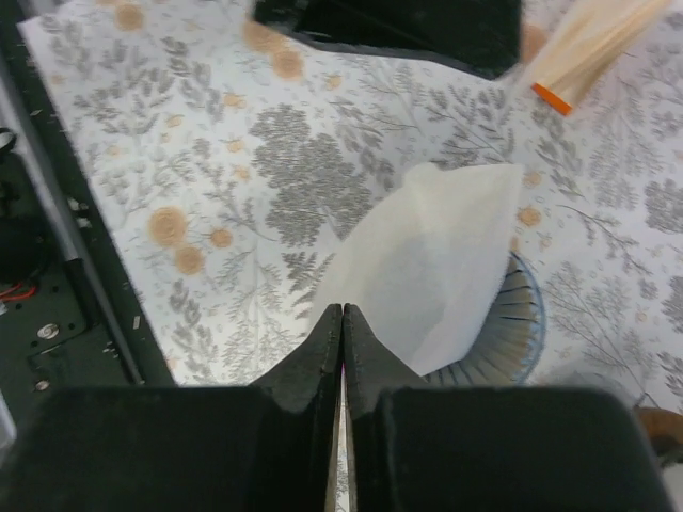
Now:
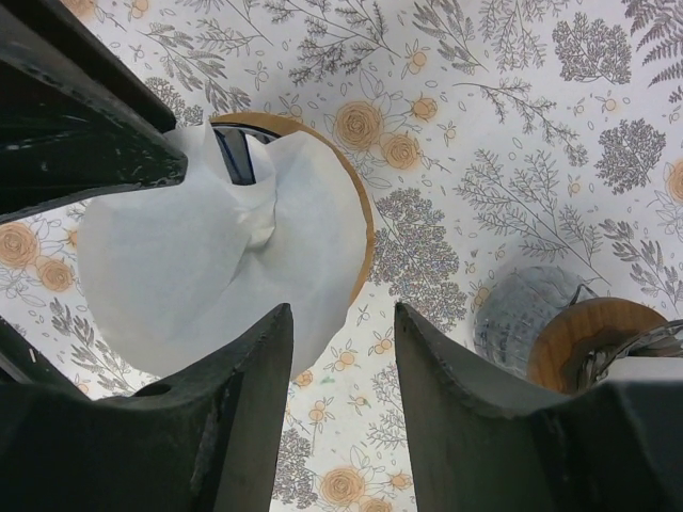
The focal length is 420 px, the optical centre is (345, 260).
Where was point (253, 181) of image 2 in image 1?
moved
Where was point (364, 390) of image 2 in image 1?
hidden
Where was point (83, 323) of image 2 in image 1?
[195, 307]
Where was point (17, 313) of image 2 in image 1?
[145, 281]
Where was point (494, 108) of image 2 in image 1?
[586, 232]
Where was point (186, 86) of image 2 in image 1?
[346, 147]
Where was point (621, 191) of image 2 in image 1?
[681, 331]
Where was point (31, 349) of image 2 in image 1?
[139, 316]
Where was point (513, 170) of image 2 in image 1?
[592, 286]
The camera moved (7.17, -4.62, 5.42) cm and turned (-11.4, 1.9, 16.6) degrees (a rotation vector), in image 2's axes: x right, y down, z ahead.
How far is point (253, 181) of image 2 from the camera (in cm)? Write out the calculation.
Same point in image 1: it moved, so can't triangulate
Estimated depth ≈ 15.7 cm
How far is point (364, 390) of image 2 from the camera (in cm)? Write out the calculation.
Same point in image 1: hidden, so can't triangulate
Estimated depth ≈ 37.7 cm
